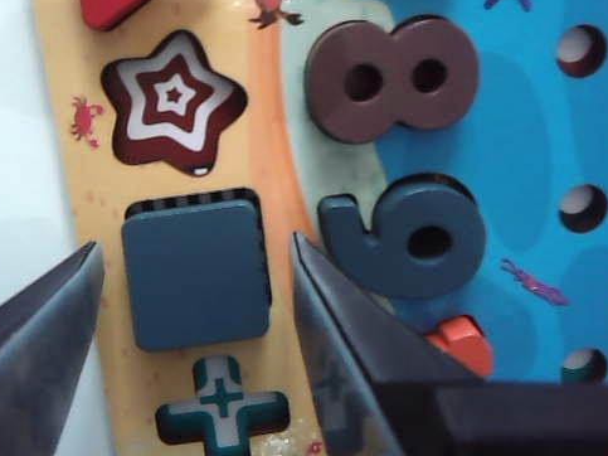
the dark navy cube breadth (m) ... 0.034
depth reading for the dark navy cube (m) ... 0.138
